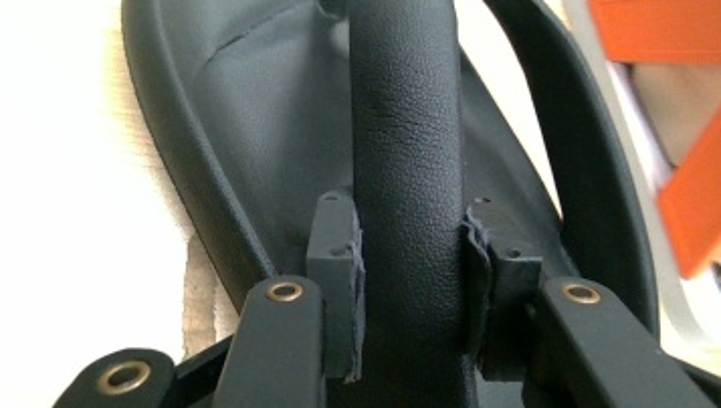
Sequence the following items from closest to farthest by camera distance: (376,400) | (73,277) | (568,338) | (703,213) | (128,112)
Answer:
(568,338) → (376,400) → (73,277) → (128,112) → (703,213)

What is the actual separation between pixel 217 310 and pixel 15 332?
4.9cm

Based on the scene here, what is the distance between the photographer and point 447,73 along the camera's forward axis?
0.287ft

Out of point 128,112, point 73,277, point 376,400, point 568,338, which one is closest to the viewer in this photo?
point 568,338

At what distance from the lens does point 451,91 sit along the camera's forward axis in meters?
0.09

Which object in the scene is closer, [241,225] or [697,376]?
[697,376]

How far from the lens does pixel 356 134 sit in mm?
88

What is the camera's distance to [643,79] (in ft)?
0.69

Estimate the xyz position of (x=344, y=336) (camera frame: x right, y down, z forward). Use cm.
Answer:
(-0.3, 2.3, 7.6)

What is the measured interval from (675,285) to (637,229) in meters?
0.09

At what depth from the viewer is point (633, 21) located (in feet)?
0.66

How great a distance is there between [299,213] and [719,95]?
18.6cm

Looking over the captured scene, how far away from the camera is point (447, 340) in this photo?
0.282 feet

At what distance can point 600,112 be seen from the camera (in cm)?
11.6

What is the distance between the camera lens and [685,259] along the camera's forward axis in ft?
0.60

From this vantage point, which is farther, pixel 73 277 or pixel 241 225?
pixel 73 277

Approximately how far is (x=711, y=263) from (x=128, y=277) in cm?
23.5

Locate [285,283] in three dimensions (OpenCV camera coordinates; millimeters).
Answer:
(-13, 13, 73)

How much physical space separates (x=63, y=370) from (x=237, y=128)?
0.251ft

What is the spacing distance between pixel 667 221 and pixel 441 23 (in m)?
0.16

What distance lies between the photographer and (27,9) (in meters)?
0.14

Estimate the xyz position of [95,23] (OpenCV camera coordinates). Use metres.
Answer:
(-0.086, -0.059, 0.144)

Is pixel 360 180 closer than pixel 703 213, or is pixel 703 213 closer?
pixel 360 180
